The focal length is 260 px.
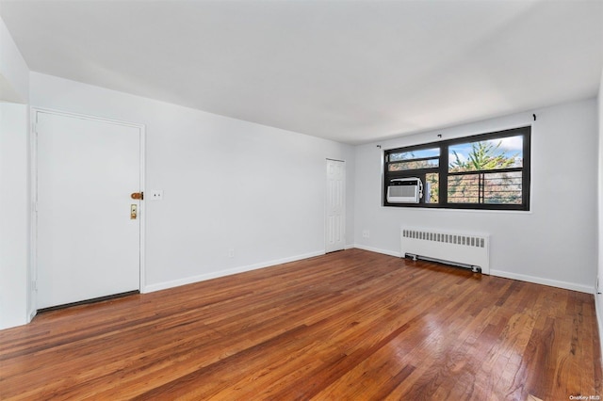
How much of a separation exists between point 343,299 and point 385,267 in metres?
1.64

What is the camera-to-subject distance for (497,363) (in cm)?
184

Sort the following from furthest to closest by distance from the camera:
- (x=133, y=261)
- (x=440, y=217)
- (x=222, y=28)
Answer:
(x=440, y=217) → (x=133, y=261) → (x=222, y=28)

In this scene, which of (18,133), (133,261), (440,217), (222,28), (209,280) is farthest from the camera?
(440,217)

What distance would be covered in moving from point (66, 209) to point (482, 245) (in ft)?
18.2

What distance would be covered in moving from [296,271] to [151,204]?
230cm

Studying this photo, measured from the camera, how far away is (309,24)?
181cm

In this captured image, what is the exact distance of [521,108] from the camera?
352 cm

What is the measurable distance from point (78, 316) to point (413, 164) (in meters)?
5.47

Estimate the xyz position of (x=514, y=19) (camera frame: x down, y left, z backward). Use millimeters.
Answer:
(-1232, -1449, -1740)

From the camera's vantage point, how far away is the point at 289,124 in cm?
434

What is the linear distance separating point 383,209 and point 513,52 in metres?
3.65

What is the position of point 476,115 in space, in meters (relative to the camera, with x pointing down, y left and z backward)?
(-1.26, -2.58, -3.79)

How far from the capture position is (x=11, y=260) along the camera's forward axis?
2336 millimetres

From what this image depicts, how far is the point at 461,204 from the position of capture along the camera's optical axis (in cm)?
439

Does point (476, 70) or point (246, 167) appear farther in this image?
point (246, 167)

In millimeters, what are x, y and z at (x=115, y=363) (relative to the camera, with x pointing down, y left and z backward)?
(1176, 1338, -1843)

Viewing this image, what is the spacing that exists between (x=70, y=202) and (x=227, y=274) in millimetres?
2101

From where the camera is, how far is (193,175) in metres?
3.60

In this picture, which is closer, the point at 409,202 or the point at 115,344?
the point at 115,344

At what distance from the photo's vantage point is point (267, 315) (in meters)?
2.59

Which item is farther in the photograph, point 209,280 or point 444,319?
point 209,280

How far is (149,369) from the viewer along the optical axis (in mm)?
1778
